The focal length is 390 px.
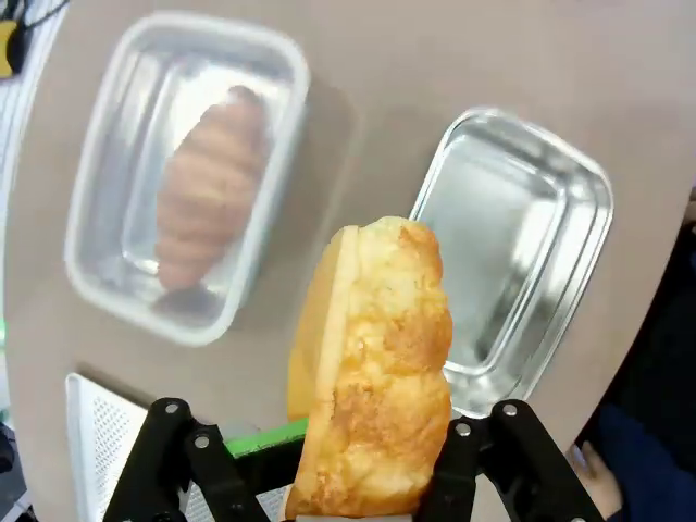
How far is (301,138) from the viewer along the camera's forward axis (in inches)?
10.44

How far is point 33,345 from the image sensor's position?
30.9cm

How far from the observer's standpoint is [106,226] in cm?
25.0

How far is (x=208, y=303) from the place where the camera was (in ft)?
0.855

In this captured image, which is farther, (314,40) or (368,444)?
(314,40)

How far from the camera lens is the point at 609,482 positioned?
34.4cm

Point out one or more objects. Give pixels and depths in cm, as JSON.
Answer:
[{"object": "bread", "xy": [375, 359], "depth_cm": 9.1}, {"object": "empty container", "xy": [511, 250], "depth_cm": 28.0}]

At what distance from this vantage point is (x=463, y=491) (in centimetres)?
7.8

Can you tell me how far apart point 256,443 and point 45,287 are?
1.078 ft

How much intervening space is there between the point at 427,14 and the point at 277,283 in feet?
0.754

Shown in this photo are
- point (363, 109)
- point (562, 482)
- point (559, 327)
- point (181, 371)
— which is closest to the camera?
point (562, 482)

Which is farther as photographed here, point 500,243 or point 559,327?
point 500,243

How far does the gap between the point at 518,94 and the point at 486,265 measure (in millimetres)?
133

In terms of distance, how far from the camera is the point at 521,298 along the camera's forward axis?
0.277 m

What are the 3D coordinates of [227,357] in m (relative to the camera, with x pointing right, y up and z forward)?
(-0.098, -0.071, 0.303)

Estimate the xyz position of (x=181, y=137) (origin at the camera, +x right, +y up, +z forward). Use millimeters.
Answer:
(-123, 97, 261)

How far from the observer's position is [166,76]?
24.5 cm
